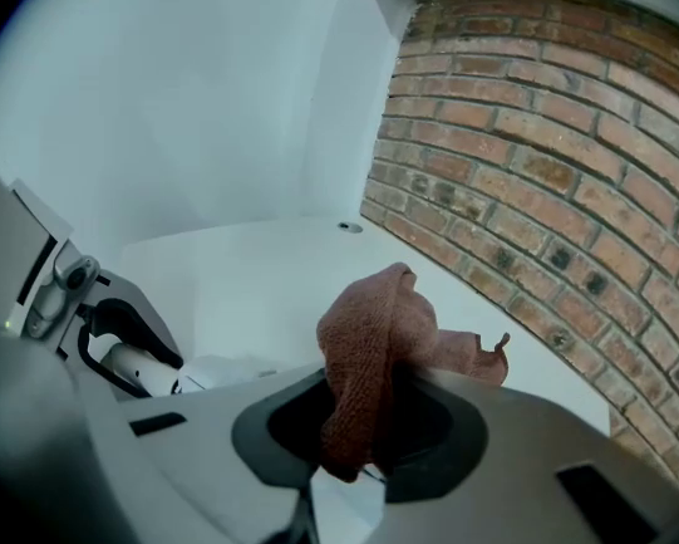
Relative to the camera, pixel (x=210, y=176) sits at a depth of 14.2 in.
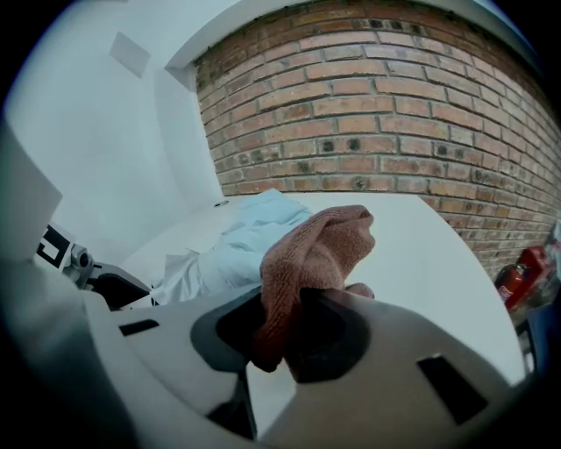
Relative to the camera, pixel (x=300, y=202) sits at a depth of 15.8 in.
